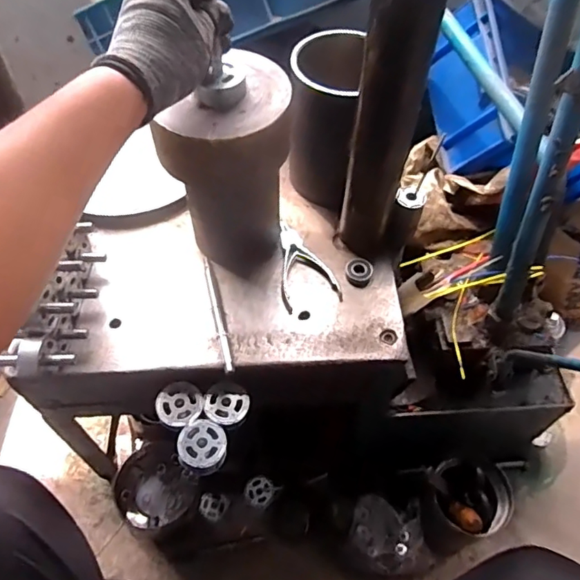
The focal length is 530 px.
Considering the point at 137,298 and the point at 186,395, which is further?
the point at 137,298

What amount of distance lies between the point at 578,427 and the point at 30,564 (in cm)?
96.2

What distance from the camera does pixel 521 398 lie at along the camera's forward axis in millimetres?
797

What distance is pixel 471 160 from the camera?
831 mm

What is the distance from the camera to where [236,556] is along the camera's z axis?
895 mm

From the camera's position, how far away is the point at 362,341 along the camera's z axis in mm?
621

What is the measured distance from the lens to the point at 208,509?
0.93 m

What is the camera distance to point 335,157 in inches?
24.85

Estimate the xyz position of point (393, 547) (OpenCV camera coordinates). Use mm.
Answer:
(162, 400, 825)

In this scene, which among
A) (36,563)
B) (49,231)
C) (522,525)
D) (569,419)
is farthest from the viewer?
(569,419)

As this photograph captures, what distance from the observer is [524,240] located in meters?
0.61

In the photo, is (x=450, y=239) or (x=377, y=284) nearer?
(x=377, y=284)

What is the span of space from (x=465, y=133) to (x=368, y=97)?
38.4cm

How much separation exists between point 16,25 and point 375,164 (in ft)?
2.76

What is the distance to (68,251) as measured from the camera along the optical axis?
0.60 metres

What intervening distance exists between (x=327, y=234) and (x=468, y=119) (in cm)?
33.9

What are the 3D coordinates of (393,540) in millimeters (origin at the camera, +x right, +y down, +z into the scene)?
(164, 396, 836)

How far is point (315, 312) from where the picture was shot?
0.64 metres

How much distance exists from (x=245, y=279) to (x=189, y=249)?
0.11m

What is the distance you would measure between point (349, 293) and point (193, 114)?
0.28 m

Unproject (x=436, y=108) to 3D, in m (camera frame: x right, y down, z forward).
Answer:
(0.253, -0.314, 0.902)

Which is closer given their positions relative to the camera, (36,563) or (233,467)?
(36,563)

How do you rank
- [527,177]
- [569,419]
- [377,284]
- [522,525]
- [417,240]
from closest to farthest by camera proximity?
[527,177] < [377,284] < [417,240] < [522,525] < [569,419]
